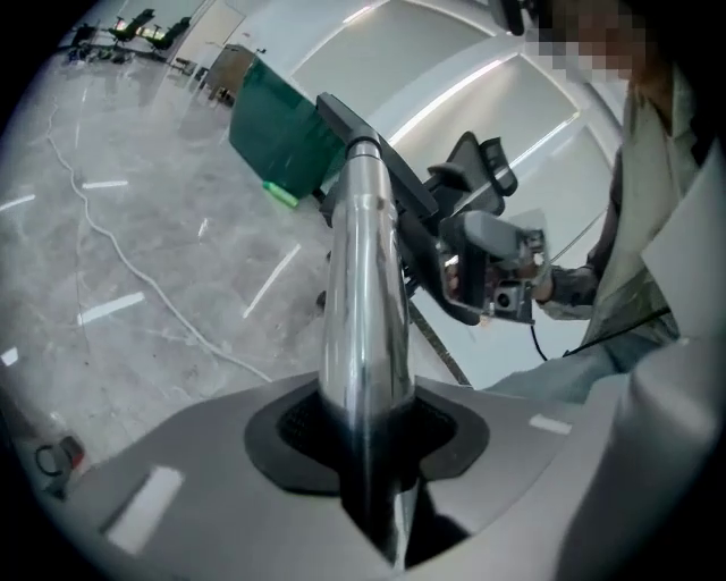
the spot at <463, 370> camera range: 1349 mm.
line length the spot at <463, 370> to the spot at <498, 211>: 1337 mm.
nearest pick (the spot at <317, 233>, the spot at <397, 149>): The spot at <317, 233>.
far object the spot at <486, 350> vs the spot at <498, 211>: The spot at <486, 350>.
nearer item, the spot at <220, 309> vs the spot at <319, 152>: The spot at <220, 309>.
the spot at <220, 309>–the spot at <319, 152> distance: 923 mm.
